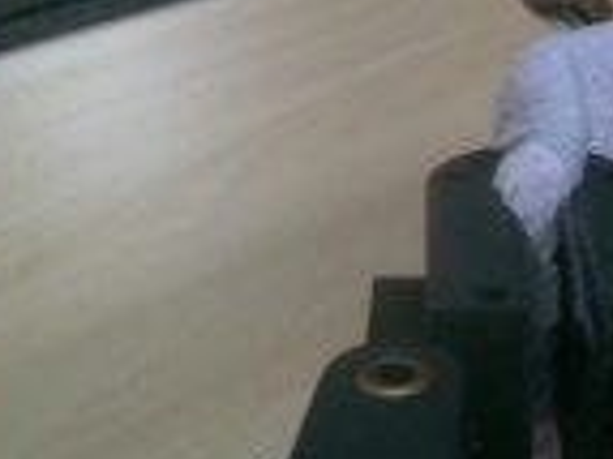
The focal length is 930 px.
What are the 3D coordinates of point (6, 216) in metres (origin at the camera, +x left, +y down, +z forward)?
(0.102, -0.005, 0.338)

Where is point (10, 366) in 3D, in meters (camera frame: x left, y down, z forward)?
(0.087, 0.040, 0.297)

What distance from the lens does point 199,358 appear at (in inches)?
11.85

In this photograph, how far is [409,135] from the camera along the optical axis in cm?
37.8

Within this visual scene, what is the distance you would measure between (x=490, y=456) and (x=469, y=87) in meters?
0.337

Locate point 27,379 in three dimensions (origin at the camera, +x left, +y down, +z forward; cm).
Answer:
(8.1, 4.4, 29.4)

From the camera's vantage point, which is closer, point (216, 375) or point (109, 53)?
point (216, 375)

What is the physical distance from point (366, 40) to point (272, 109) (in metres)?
0.064

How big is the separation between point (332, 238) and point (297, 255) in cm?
1.5

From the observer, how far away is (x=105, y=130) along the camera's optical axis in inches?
14.55

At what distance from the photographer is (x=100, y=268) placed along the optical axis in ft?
1.063

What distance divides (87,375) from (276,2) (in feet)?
0.690

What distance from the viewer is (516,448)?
78 millimetres

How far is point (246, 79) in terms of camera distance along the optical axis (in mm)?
396

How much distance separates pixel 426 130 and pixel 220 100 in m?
0.085

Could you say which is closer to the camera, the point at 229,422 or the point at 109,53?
the point at 229,422

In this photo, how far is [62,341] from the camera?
0.996 feet

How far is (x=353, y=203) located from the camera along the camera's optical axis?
1.150 ft

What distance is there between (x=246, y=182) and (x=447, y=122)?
0.091 m

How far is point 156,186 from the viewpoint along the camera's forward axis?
0.351 m
